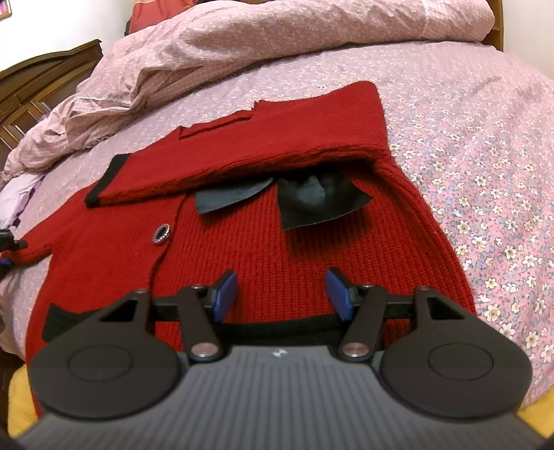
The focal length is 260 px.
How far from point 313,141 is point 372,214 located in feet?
0.28

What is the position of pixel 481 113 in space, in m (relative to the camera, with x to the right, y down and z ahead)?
(0.247, -0.124, 0.229)

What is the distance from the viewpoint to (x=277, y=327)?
0.13 metres

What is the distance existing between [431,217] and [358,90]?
19.0cm

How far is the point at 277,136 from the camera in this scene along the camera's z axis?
10.45 inches

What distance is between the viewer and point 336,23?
0.47 m

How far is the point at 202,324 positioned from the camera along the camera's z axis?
0.223ft

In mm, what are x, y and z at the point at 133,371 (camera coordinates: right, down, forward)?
(-33, 36, 43)

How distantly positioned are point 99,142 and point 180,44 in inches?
13.72

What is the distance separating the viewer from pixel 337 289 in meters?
0.11

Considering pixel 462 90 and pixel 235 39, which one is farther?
pixel 235 39

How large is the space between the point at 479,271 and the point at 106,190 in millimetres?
416

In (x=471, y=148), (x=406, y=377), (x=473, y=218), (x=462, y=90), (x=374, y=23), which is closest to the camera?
(x=406, y=377)

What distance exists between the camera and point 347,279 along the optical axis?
0.11m

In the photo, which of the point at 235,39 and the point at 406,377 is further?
the point at 235,39

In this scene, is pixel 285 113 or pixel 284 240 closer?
pixel 284 240

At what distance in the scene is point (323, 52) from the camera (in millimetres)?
520

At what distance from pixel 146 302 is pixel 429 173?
21.9 centimetres

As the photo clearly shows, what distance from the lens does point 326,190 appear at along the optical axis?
191mm

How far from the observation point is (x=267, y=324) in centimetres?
13.3

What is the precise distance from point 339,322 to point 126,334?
0.10 meters

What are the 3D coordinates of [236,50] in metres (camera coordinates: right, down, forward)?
(-0.106, -0.386, 0.515)

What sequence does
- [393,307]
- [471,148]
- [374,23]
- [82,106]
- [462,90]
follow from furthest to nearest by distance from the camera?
[82,106] > [374,23] > [462,90] > [471,148] > [393,307]
